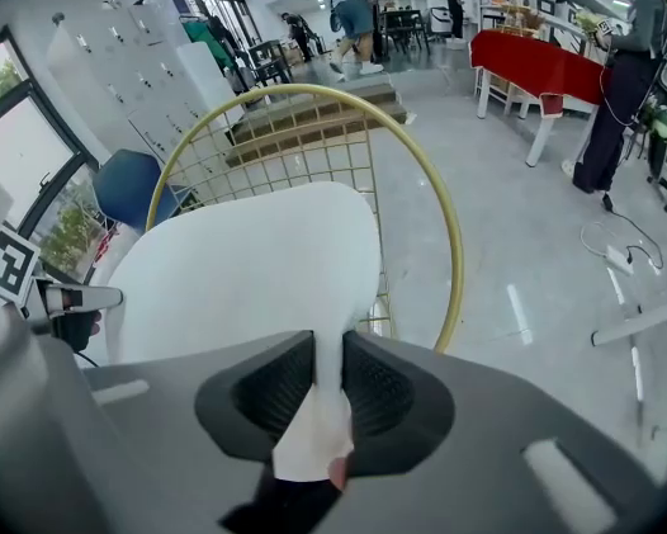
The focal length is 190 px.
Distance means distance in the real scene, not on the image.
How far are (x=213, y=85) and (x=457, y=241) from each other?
93.91 inches

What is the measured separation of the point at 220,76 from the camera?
4.010ft

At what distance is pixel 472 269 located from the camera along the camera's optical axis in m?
0.699

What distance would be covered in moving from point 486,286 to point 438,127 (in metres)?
1.279

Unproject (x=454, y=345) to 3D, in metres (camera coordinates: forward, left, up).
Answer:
(0.610, -0.428, -0.291)

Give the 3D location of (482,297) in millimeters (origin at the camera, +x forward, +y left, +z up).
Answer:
(644, -576, -134)

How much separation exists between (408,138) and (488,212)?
36.33 inches

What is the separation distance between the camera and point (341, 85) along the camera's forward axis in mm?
1424

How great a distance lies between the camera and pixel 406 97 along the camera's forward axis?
1455 mm

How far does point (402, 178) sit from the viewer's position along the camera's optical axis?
1005 mm

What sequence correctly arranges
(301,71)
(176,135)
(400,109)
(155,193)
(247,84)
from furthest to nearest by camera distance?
(301,71), (247,84), (400,109), (176,135), (155,193)

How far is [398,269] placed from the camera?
0.786 m

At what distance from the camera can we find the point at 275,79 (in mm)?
2376

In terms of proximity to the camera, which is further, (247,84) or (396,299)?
(247,84)

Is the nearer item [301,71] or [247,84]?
[247,84]

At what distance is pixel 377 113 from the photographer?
0.568 feet

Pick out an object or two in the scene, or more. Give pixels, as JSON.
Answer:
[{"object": "gold hoop", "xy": [439, 226]}, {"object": "cushion", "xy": [241, 272]}]

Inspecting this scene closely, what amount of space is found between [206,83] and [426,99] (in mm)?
2214
